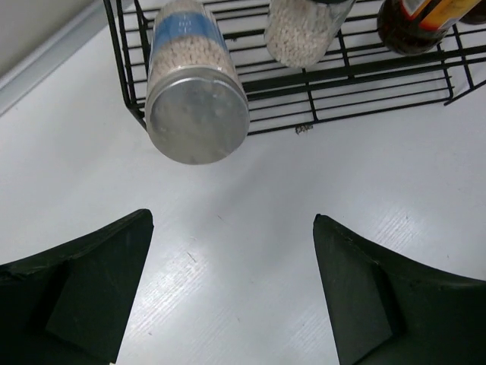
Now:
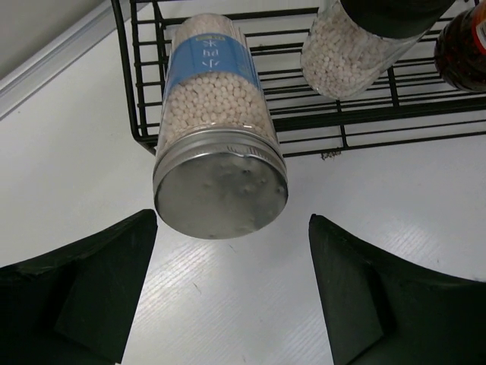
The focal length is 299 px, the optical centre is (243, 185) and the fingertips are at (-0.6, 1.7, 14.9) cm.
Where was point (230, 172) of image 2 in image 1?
[202, 97]
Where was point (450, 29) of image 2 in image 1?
[385, 5]
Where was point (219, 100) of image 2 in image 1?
[194, 59]
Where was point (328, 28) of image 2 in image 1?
[282, 6]
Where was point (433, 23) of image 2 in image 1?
out of view
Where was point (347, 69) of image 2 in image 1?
[301, 38]
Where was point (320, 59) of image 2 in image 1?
[278, 32]
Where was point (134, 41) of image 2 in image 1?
[121, 29]
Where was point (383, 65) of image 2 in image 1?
[330, 32]
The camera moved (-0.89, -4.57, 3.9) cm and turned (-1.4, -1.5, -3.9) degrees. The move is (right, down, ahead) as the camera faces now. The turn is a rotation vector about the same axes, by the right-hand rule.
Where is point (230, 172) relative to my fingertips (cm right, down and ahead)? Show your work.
In image 1: (202, 97)
Lens distortion: small
Corrected for the turn = (202, 97) rotated by (1.4, 1.5, 3.9) degrees = (216, 87)
Disparity in y = 87 - 172 = -85 px
Pixels from centre = 87 - 185 = -98 px
Depth = (focal length × move down - pixels from centre × move ahead) / disparity = (299 × (-4.57) - (-98) × 3.9) / (-85) = (-1366.43 - (-382.2)) / (-85) = -984.23 / (-85) = 11.6 cm
Right of the camera = (x - centre x) × depth / focal length = (230 - 243) × 11.6 / 299 = -0.5 cm
Down from the camera = (y - centre y) × depth / focal length = (172 - 185) × 11.6 / 299 = -0.5 cm
From the fingertips = (right, down, depth) - fingertips = (-0.5, -0.5, 11.6) - (-0.6, 1.7, 14.9) = (0.1, -2.2, -3.3) cm
Between the fingers? no
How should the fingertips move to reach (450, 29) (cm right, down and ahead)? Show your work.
In image 1: (385, 5)
Lens distortion: small
Corrected for the turn = (385, 5) rotated by (1.4, 1.5, 3.9) degrees = (410, 3)
Disparity in x = 410 - 450 = -40 px
Pixels from centre = 410 - 243 = 167 px
Depth = (focal length × move right - pixels from centre × move ahead) / disparity = (299 × (-0.89) - 167 × 3.9) / (-40) = (-266.11 - 651.3) / (-40) = -917.41 / (-40) = 22.9 cm
Right of the camera ≈ 16.1 cm
Down from the camera ≈ -12.1 cm
From the fingertips = (right, down, depth) - fingertips = (16.1, -12.1, 22.9) - (-0.6, 1.7, 14.9) = (16.7, -13.8, 8.0) cm
Between the fingers? no
